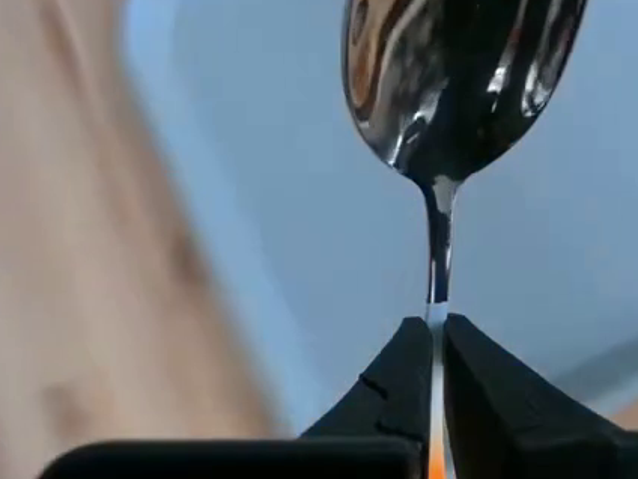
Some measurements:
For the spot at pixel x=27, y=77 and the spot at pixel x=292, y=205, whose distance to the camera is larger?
the spot at pixel x=27, y=77

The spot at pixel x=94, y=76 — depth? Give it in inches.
about 13.4in

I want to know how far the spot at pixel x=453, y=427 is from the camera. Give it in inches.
about 3.3in

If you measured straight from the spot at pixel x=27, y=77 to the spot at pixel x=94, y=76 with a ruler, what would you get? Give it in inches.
about 1.9in

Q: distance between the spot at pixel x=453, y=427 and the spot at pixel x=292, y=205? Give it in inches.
about 8.7in

